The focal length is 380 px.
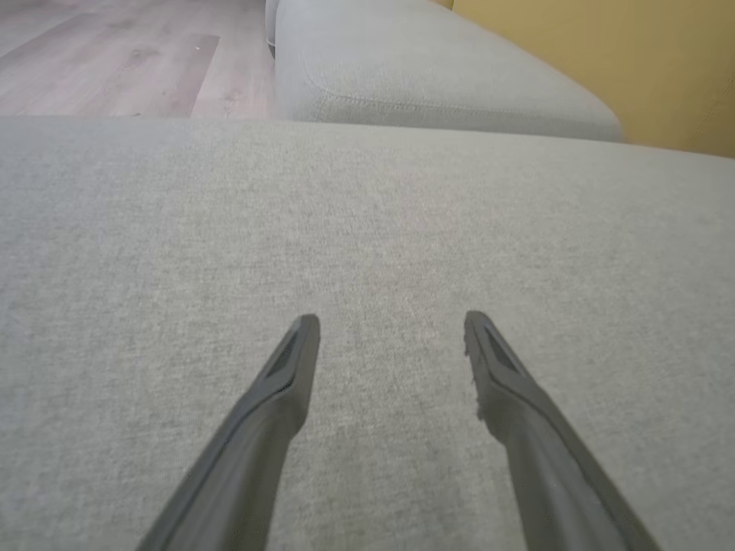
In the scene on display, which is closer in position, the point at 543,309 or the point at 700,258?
the point at 543,309

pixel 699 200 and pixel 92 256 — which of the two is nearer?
pixel 92 256

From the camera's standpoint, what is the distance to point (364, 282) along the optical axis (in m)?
0.163

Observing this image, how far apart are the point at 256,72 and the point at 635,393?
1.809 meters

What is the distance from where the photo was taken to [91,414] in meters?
0.112

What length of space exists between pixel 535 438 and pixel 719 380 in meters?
0.144

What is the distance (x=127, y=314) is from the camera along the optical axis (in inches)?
5.49

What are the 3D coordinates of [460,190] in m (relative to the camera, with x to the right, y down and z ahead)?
(0.058, -0.053, 0.234)

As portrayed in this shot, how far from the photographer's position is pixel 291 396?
0.081m

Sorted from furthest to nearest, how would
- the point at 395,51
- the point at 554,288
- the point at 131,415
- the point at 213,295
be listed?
the point at 395,51, the point at 554,288, the point at 213,295, the point at 131,415

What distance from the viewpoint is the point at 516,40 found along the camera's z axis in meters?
0.991

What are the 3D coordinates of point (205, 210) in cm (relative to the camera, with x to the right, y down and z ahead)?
(-8.0, -3.2, 19.2)

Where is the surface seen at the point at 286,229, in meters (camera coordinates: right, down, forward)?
(-0.039, -0.022, 0.185)

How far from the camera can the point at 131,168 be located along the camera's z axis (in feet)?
0.712

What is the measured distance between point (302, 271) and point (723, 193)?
0.367 m

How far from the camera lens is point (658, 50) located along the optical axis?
23.74 inches

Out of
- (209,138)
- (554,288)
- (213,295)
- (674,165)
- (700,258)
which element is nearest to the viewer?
(213,295)

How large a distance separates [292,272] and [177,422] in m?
0.073

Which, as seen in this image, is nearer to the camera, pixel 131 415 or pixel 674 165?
pixel 131 415

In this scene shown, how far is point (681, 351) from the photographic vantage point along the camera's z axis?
15.3 cm

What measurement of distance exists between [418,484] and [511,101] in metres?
0.596

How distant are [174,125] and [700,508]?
34.3cm

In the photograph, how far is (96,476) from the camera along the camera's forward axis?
10.1 centimetres
